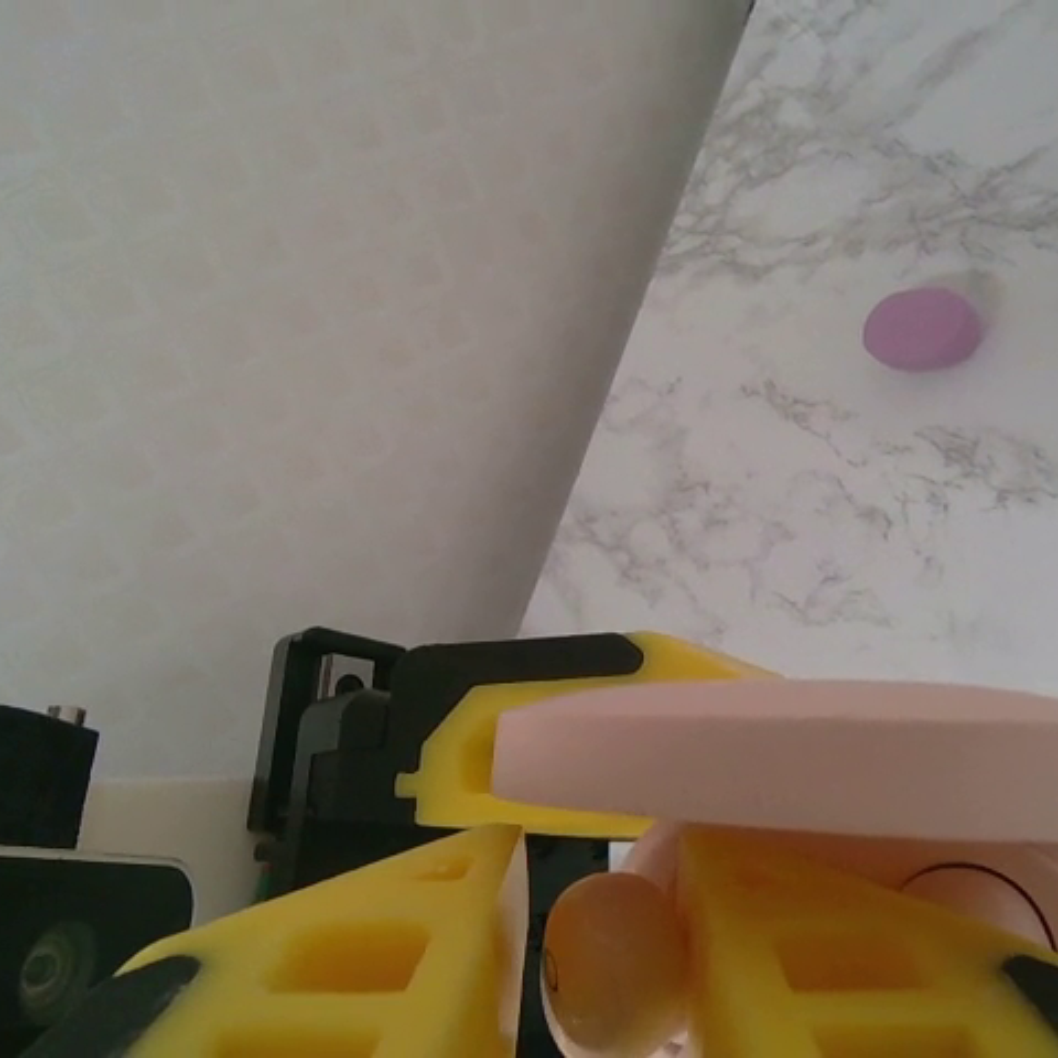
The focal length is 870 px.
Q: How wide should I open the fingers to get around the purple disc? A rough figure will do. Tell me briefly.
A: Maybe 60 mm.
